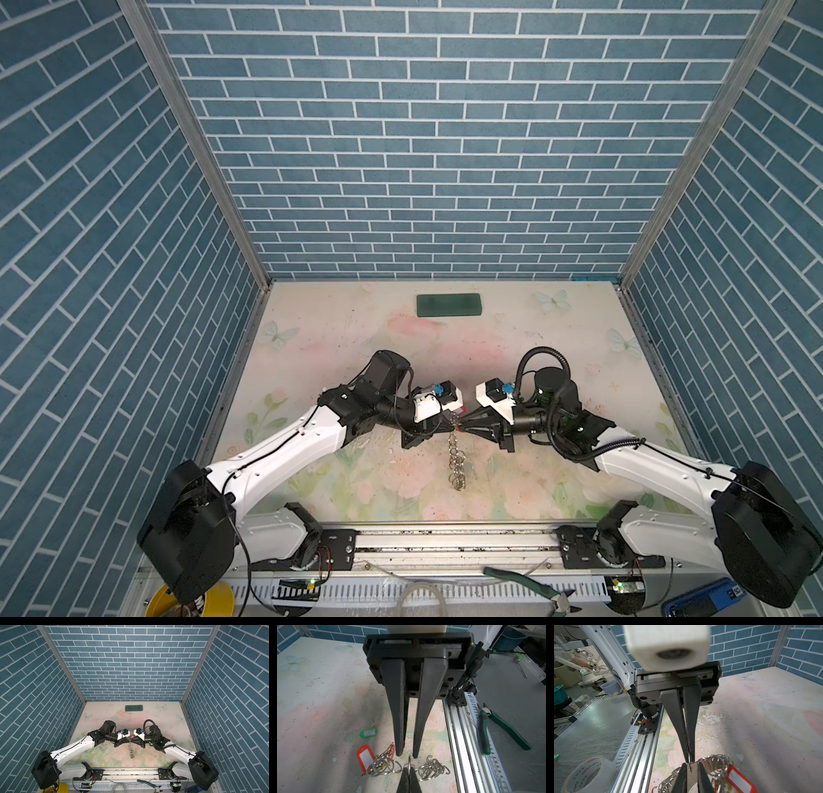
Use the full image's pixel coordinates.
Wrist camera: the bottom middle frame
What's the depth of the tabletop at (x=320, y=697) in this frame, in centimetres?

The depth is 32.1 centimetres.

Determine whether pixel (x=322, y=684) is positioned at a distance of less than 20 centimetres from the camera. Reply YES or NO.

NO

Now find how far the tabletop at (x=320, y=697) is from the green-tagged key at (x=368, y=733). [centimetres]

About 21.6 centimetres.

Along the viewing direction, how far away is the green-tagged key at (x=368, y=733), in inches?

Close to 10.8 inches.

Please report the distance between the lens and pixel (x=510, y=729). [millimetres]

Pixel (x=510, y=729) sits about 299 millimetres away.

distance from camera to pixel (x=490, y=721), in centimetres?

It's 32.7 centimetres away.

